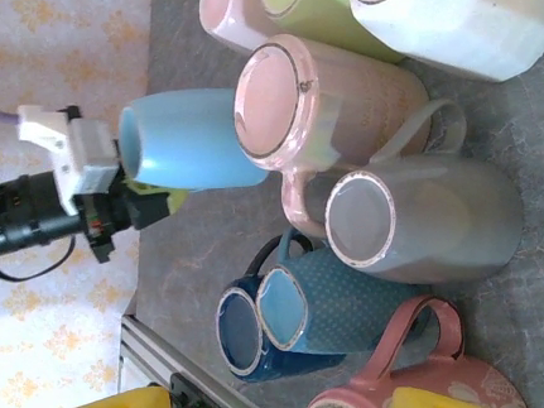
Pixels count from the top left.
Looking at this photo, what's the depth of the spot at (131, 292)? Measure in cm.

Around 85.6cm

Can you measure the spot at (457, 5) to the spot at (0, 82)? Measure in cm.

Around 66.7cm

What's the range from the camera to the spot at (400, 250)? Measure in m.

Around 0.251m

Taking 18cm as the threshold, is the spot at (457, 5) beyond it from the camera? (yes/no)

Yes

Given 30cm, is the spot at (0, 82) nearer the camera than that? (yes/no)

No

